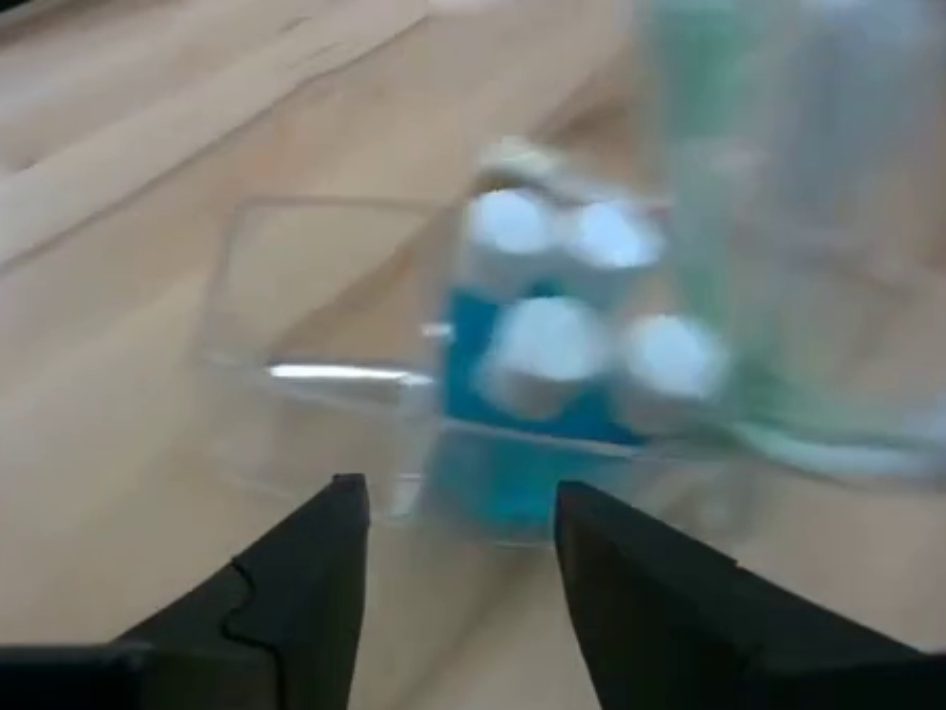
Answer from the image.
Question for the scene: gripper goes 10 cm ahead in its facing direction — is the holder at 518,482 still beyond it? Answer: No.
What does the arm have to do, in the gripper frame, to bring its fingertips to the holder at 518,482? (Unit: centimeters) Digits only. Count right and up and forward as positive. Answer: [2.1, -3.3, 7.0]
